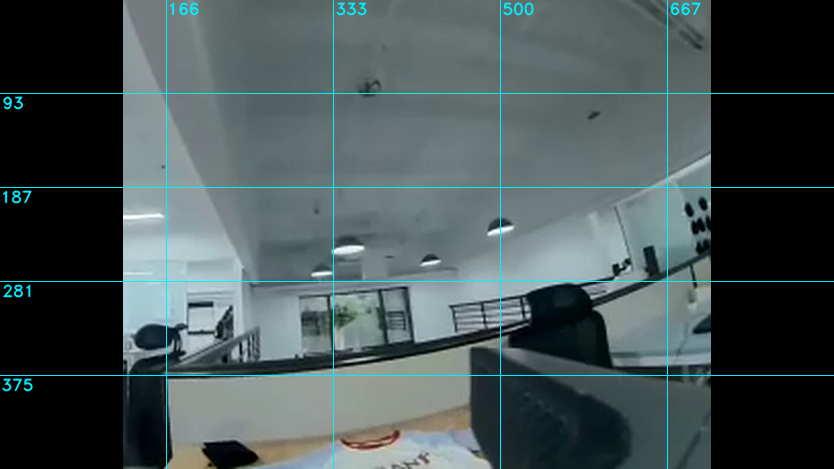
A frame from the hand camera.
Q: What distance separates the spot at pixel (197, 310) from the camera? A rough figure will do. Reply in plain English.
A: From where the picture was taken, the spot at pixel (197, 310) is about 14 feet away.
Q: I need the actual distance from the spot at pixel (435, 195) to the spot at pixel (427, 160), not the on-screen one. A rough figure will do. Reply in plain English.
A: The distance of the spot at pixel (435, 195) from the spot at pixel (427, 160) is about 5 feet.
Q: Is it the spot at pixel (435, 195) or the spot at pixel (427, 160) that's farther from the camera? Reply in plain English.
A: Out of the spot at pixel (435, 195) and the spot at pixel (427, 160), the one further from the camera is the spot at pixel (435, 195).
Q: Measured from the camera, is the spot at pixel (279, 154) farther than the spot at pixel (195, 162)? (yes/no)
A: Yes.
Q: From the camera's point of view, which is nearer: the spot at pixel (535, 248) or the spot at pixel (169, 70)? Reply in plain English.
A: Comparing the spot at pixel (535, 248) and the spot at pixel (169, 70), the smaller distance from the camera belongs to the spot at pixel (169, 70).
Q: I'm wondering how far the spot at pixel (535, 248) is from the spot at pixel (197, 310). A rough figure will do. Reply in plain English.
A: The distance separating the spot at pixel (197, 310) and the spot at pixel (535, 248) is roughly 22 feet.
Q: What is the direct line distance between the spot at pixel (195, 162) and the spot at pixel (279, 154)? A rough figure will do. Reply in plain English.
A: Between the spot at pixel (195, 162) and the spot at pixel (279, 154), the distance is 9 feet.
